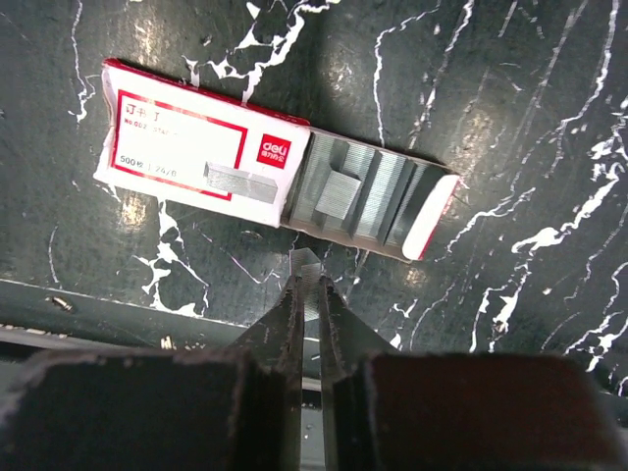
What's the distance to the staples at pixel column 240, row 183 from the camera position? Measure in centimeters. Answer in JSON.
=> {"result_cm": 13.6}
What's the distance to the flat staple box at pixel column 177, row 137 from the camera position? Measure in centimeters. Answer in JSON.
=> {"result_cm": 12.8}
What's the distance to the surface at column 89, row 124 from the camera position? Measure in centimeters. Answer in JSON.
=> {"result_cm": 13.5}
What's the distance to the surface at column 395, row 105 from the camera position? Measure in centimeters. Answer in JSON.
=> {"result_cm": 14.0}
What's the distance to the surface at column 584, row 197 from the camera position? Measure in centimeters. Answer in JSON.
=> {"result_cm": 16.3}
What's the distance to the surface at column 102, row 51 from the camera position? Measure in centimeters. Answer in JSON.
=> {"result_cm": 12.5}
